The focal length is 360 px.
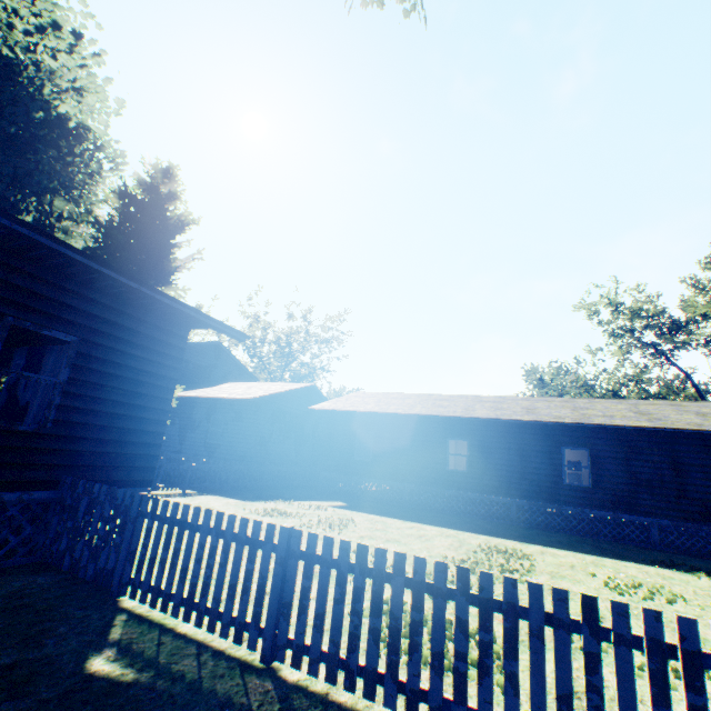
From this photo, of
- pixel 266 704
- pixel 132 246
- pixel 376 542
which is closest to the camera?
pixel 266 704

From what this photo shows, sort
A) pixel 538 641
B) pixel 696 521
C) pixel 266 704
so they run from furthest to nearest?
pixel 696 521, pixel 266 704, pixel 538 641

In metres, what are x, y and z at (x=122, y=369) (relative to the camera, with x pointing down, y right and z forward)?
(0.26, -4.43, 6.77)

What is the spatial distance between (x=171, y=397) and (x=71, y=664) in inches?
198

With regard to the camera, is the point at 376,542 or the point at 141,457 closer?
the point at 141,457

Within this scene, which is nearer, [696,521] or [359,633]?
[359,633]

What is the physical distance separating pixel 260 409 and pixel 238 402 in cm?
142

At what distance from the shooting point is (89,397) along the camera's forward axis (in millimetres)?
6238

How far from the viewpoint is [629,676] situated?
2549mm

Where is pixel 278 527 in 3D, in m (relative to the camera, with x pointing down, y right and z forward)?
(4.81, -2.17, 9.97)

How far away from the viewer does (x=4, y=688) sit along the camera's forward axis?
2.91 metres

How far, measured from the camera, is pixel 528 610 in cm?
289

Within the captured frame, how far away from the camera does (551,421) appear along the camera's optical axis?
15148mm

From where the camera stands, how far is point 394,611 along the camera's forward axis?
3279mm

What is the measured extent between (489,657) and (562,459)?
50.0ft

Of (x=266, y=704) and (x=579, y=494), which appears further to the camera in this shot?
(x=579, y=494)

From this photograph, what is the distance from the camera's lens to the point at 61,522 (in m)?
5.52

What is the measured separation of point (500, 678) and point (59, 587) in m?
5.63

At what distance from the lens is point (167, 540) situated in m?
4.58

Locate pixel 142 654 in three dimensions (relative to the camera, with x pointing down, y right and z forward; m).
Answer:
(2.99, -2.12, 3.55)

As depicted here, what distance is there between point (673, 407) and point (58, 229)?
3292cm

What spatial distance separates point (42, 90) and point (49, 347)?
11.4 m

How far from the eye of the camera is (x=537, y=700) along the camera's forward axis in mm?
2709
